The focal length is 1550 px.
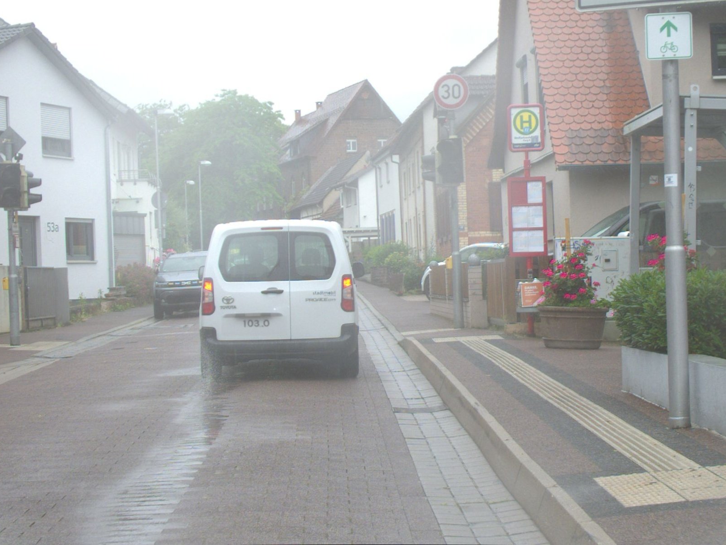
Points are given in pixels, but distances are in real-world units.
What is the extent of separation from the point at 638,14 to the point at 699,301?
6.73 ft

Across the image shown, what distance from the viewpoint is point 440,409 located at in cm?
1456

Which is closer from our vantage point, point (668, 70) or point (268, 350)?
point (268, 350)

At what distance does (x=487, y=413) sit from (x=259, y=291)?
4.97 meters

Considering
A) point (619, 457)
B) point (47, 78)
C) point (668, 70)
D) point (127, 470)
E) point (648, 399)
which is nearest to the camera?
point (619, 457)

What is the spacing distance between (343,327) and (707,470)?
8.45 metres

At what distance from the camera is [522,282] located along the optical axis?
2121cm

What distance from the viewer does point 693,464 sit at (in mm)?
8644

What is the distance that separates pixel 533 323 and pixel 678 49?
6.69 meters

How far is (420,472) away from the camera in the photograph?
405 inches

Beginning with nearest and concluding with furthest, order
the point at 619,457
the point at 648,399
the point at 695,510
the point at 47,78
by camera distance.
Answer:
the point at 695,510 < the point at 619,457 < the point at 648,399 < the point at 47,78

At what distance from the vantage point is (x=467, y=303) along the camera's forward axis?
25878 millimetres

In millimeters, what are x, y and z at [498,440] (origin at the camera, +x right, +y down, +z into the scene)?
(960, 1176, 10975)

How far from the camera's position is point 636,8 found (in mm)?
10057

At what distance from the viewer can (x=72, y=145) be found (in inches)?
1728

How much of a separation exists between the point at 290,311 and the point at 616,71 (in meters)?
11.4

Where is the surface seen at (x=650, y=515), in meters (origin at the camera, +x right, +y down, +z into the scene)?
(1.36, 1.14, 7.38)

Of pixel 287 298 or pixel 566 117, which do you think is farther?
pixel 566 117

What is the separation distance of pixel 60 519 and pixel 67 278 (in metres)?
27.3

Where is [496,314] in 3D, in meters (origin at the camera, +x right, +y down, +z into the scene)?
(2.15, 0.68, 25.14)

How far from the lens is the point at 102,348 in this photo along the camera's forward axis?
25.2 meters

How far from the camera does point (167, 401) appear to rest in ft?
50.2
